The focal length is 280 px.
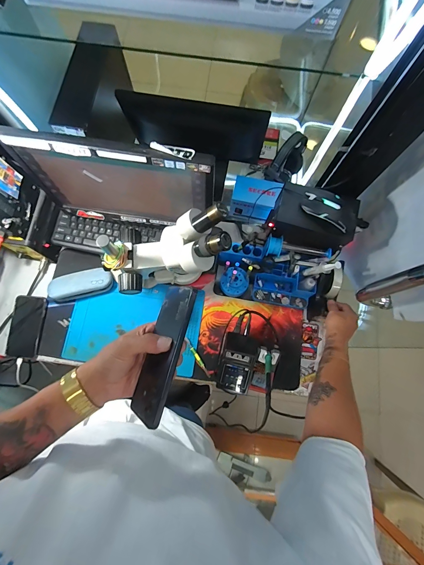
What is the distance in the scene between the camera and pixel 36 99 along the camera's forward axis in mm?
850

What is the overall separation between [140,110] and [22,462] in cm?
84.7

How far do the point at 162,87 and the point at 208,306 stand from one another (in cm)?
154.2

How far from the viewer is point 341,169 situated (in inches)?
21.94

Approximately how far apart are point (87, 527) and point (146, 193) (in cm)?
68.5

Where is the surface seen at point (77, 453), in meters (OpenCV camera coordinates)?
(-0.165, 0.211, 0.343)

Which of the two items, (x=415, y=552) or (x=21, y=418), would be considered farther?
(x=415, y=552)

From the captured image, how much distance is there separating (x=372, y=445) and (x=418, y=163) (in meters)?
1.39

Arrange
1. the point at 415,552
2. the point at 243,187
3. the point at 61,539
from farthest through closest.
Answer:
the point at 243,187, the point at 415,552, the point at 61,539

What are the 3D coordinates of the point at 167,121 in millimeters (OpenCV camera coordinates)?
(-129, -472, 815)

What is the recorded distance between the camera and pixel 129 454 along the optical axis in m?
0.37

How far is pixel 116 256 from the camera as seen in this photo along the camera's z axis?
0.57 metres

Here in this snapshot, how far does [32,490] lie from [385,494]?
1.13m

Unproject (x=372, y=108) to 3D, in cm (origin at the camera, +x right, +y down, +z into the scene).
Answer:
(26.5, -28.9, 46.1)

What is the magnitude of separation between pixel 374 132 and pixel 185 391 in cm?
120.3

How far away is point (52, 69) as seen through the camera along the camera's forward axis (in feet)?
2.75

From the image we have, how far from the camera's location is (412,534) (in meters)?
0.89

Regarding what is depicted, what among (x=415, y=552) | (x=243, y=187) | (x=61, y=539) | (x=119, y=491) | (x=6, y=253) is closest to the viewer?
(x=61, y=539)

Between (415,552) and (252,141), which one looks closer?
(415,552)

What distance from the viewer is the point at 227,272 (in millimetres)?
713

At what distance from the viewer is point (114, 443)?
0.39 meters

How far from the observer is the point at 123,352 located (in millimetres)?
326

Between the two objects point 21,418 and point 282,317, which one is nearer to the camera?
point 21,418
